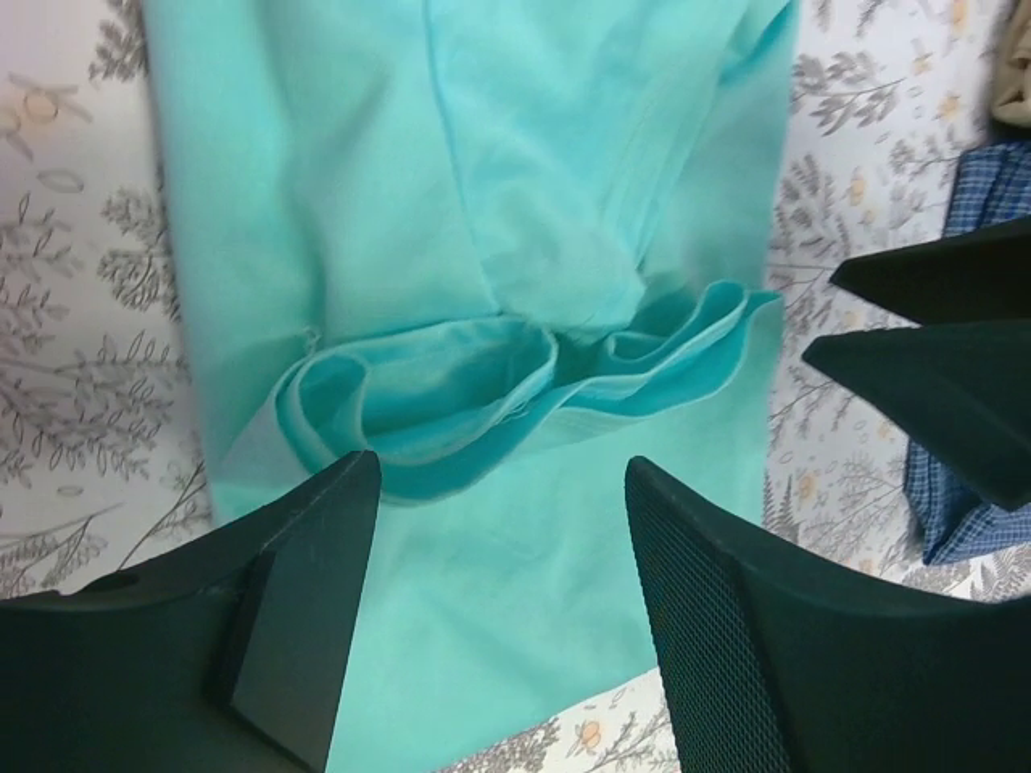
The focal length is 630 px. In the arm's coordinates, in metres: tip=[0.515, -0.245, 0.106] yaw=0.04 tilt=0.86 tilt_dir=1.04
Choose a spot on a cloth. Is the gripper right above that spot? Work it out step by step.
Cloth: pixel (471, 226)
Where the gripper would land: (442, 441)
Gap right in the picture ≈ 0.023 m
Gap up in the picture ≈ 0.059 m
Picture right, in the arm's axes = (cos(yaw), sin(yaw)) = (cos(0.04), sin(0.04)) = (0.999, 0.040)
Picture up, in the arm's axes = (-sin(yaw), cos(yaw)) = (-0.040, 0.999)
Move = gap right × picture right + gap up × picture up = 0.023 × (0.999, 0.040) + 0.059 × (-0.040, 0.999) = (0.021, 0.060) m
Target = tip + move = (0.515, -0.245) + (0.021, 0.060) = (0.536, -0.185) m
Length of the move = √(0.021² + 0.060²) = 0.064 m
Lined up (within 0.02 m)? 0.064 ≥ 0.02, so no
